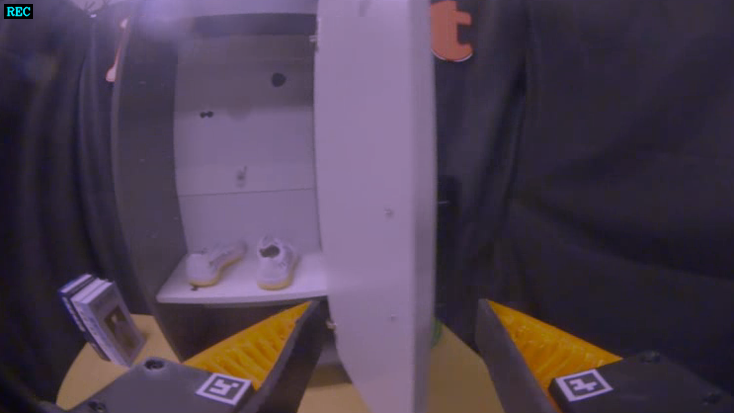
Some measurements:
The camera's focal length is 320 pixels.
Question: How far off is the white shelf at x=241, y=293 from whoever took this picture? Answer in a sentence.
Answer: In camera coordinates, the white shelf at x=241, y=293 has a depth of 553 mm.

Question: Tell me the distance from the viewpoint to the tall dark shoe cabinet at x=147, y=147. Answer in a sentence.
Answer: The estimated depth of the tall dark shoe cabinet at x=147, y=147 from the camera is 526 mm.

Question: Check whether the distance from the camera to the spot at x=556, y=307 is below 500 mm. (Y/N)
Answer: N

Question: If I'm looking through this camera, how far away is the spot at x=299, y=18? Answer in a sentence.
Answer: The distance between the camera and the spot at x=299, y=18 comes out to 541 mm.

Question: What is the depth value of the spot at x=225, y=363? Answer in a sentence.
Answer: The distance between the lens and the spot at x=225, y=363 is 95 mm.

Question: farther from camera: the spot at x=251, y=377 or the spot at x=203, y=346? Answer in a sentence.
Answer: Between the spot at x=251, y=377 and the spot at x=203, y=346, the object deeper in the scene is the spot at x=203, y=346.

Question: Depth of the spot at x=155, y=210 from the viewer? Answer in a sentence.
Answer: From where the picture was taken, the spot at x=155, y=210 is about 568 mm away.

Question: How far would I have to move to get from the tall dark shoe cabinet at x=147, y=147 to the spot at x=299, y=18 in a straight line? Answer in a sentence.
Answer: The spot at x=299, y=18 lies at a distance from the tall dark shoe cabinet at x=147, y=147 of about 425 mm.

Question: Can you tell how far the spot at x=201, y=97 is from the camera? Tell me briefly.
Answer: The spot at x=201, y=97 is at a depth of 690 mm.

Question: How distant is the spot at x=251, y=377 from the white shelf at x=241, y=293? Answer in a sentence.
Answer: The 3D distance between the white shelf at x=241, y=293 and the spot at x=251, y=377 comes to 519 mm.

